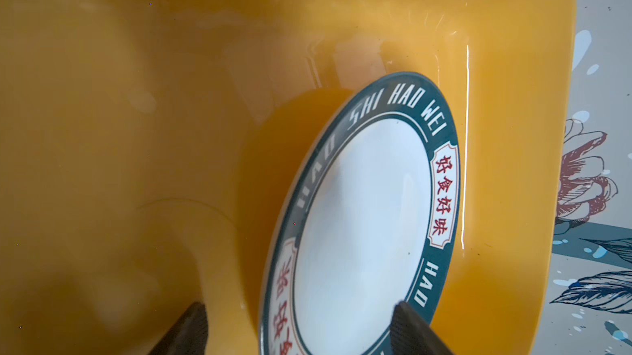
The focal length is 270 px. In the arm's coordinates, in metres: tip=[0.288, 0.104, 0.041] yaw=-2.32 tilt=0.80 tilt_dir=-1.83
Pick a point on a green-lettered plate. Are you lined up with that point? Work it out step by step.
Green-lettered plate: pixel (365, 225)
Spot straight below the gripper: (277, 303)
Offset right in the image ~ 0.064 m
Offset up in the image ~ 0.012 m
Image right, in the arm's axes = (cos(yaw), sin(yaw)) = (cos(-2.32), sin(-2.32)) = (-0.681, -0.732)
Image up, in the arm's axes = (-sin(yaw), cos(yaw)) = (0.732, -0.681)
Move = offset right * image right + offset up * image up = 0.064 * (-0.681, -0.732) + 0.012 * (0.732, -0.681) = (-0.035, -0.055) m
New position = tip + move = (0.288, 0.104) + (-0.035, -0.055) = (0.253, 0.049) m
Length of the move = sqrt((-0.035)**2 + (-0.055)**2) = 0.065 m
Lined up (within 0.02 m)? 0.065 >= 0.02, so no
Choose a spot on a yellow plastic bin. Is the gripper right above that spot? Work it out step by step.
Yellow plastic bin: pixel (121, 91)
Spot straight below the gripper: (277, 303)
Offset right in the image ~ -0.041 m
Offset up in the image ~ 0.071 m
Image right, in the arm's axes = (cos(yaw), sin(yaw)) = (cos(-2.32), sin(-2.32)) = (-0.681, -0.732)
Image up, in the arm's axes = (-sin(yaw), cos(yaw)) = (0.732, -0.681)
Move = offset right * image right + offset up * image up = -0.041 * (-0.681, -0.732) + 0.071 * (0.732, -0.681) = (0.080, -0.018) m
New position = tip + move = (0.288, 0.104) + (0.080, -0.018) = (0.368, 0.086) m
Length of the move = sqrt(0.080**2 + (-0.018)**2) = 0.082 m
Lined up (within 0.02 m)? 0.082 >= 0.02, so no
